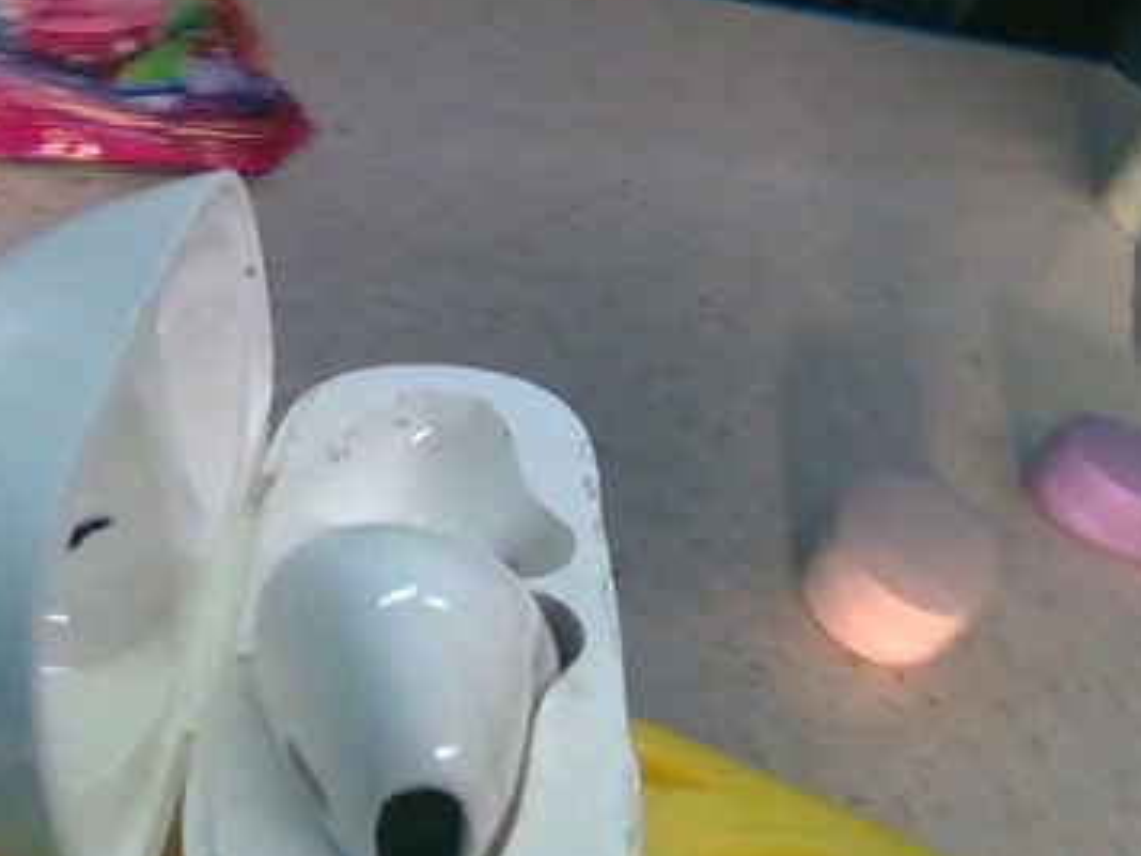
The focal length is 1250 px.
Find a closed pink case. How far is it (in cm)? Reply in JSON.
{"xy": [899, 565], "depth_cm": 29.6}
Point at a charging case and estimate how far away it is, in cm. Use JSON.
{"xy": [248, 847], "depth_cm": 5.1}
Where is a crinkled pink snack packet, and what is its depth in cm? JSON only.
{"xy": [56, 62], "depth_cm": 35.9}
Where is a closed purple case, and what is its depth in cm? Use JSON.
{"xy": [1139, 488], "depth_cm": 36.1}
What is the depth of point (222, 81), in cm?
37.1
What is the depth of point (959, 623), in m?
0.294
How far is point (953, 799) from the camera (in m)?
0.279
